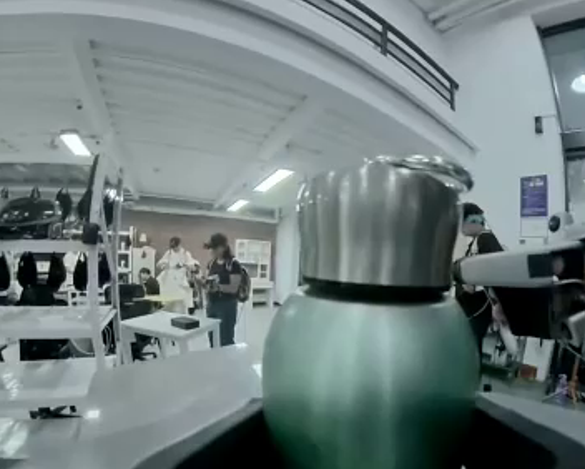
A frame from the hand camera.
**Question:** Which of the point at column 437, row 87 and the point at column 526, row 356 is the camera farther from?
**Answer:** the point at column 437, row 87

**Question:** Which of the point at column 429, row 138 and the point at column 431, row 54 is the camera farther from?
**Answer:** the point at column 431, row 54

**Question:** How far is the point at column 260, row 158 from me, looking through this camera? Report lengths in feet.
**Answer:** 11.3 ft

